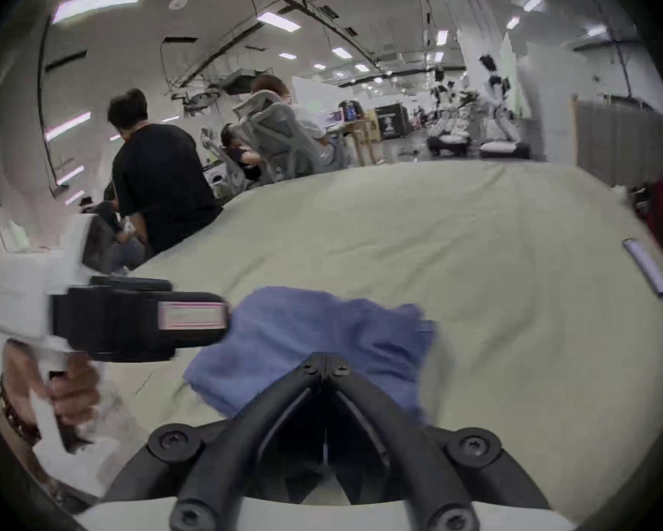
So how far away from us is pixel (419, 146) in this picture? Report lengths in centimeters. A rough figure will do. about 393 centimeters
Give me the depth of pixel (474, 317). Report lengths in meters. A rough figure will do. about 0.19 meters
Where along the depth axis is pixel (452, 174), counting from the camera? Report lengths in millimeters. about 584 millimeters
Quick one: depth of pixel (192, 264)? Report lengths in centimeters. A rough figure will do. about 52 centimeters
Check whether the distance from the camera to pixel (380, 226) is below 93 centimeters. yes
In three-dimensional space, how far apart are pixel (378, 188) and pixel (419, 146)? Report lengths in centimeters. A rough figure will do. about 441 centimeters
